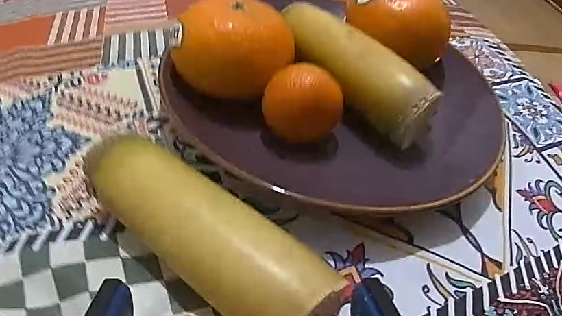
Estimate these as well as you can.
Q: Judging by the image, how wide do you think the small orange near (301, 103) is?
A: Roughly 36 millimetres.
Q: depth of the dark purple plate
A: Roughly 191 millimetres.
